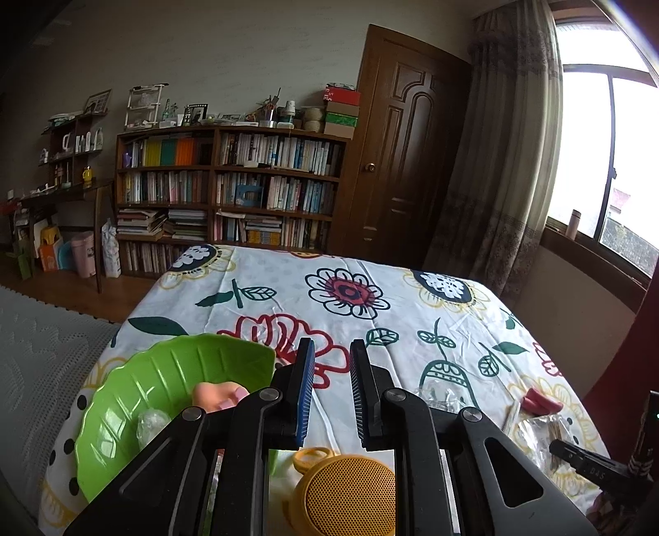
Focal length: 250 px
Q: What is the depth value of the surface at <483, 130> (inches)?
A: 48.5 in.
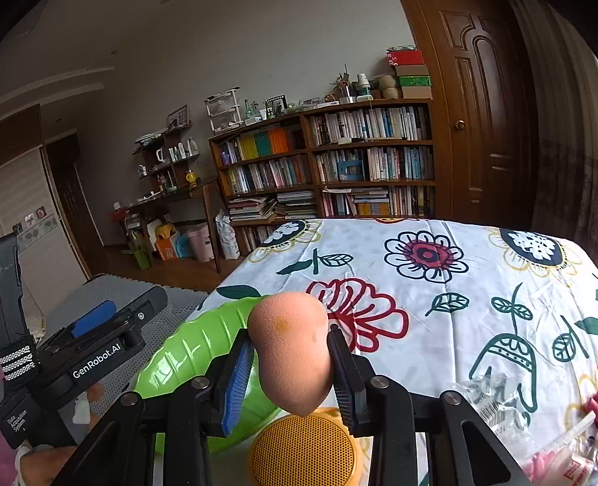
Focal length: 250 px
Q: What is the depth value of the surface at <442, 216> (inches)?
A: 56.9 in.
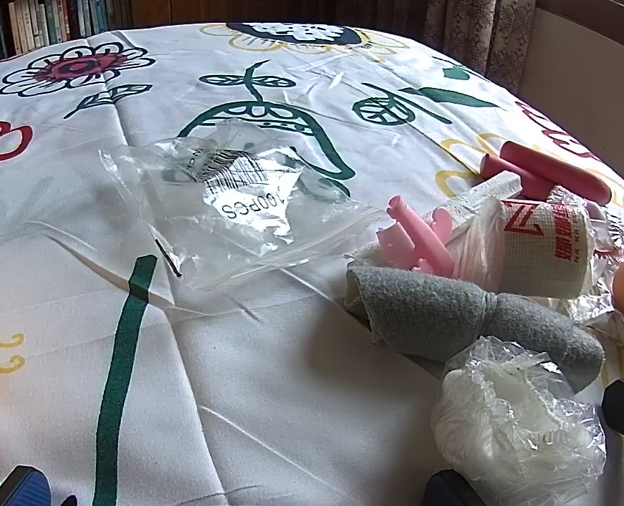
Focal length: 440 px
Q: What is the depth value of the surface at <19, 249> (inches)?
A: 6.1 in.
